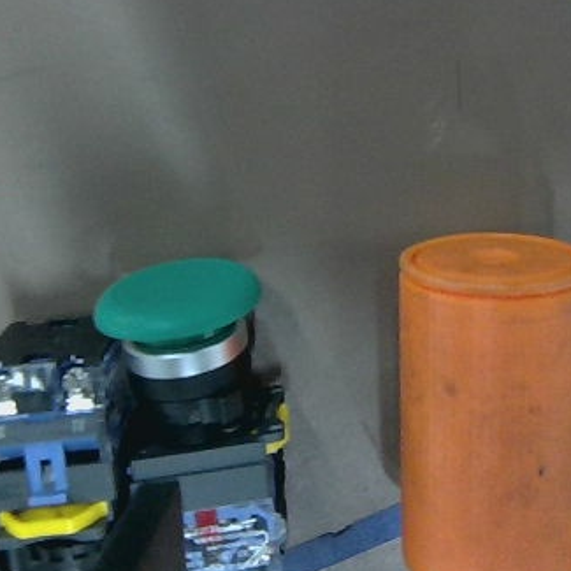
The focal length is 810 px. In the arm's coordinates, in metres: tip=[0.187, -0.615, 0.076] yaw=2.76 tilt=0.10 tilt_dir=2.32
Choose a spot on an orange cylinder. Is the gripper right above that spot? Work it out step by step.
Orange cylinder: at (492, 419)
Where the gripper would land: (396, 408)
Error right in the image: about 0.021 m
Error up in the image: about 0.002 m
Image right, in the arm's axes = (cos(yaw), sin(yaw)) = (cos(2.76), sin(2.76)) = (-0.928, 0.372)
Image up, in the arm's axes = (-sin(yaw), cos(yaw)) = (-0.372, -0.928)
Move = error right * image right + error up * image up = 0.021 * (-0.928, 0.372) + 0.002 * (-0.372, -0.928) = (-0.020, 0.006) m
Goal = tip + move = (0.187, -0.615) + (-0.020, 0.006) = (0.167, -0.609) m
Distance to move = sqrt((-0.020)^2 + 0.006^2) = 0.021 m
Lined up (within 0.02 m)? 0.021 >= 0.02, so no
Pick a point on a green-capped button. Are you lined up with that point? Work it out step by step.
Green-capped button: at (178, 304)
Where the gripper would land: (396, 408)
Error right in the image: about -0.051 m
Error up in the image: about 0.030 m
Image right, in the arm's axes = (cos(yaw), sin(yaw)) = (cos(2.76), sin(2.76)) = (-0.928, 0.372)
Image up, in the arm's axes = (-sin(yaw), cos(yaw)) = (-0.372, -0.928)
Move = error right * image right + error up * image up = -0.051 * (-0.928, 0.372) + 0.030 * (-0.372, -0.928) = (0.036, -0.047) m
Goal = tip + move = (0.187, -0.615) + (0.036, -0.047) = (0.223, -0.662) m
Distance to move = sqrt(0.036^2 + (-0.047)^2) = 0.059 m
Lined up (within 0.02 m)? 0.059 >= 0.02, so no
